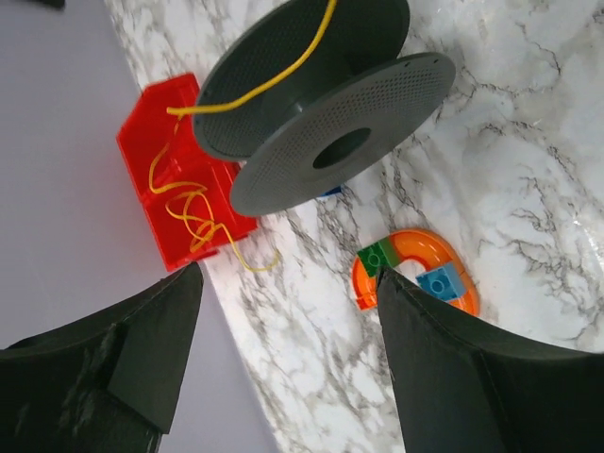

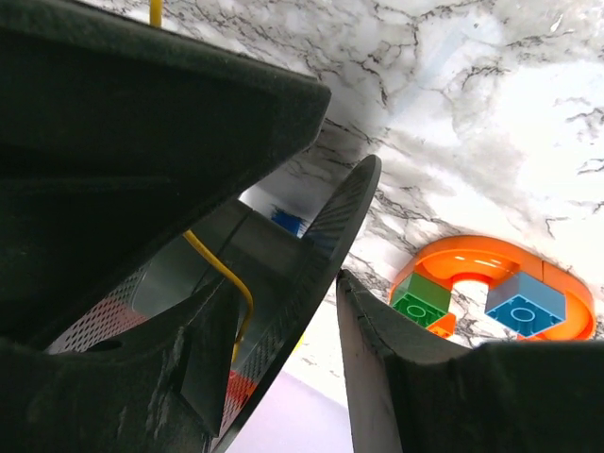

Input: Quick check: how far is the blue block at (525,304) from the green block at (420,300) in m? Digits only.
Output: 0.065
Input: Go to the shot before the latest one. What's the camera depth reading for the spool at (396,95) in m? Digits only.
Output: 0.246
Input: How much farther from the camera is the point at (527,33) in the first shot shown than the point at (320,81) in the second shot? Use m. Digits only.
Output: 0.072
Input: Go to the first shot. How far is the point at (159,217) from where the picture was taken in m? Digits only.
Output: 0.595
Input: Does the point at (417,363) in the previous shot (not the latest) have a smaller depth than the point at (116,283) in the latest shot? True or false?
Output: False
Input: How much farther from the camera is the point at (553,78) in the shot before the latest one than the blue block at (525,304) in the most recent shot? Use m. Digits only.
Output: 0.058
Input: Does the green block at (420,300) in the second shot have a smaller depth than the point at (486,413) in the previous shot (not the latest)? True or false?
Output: False
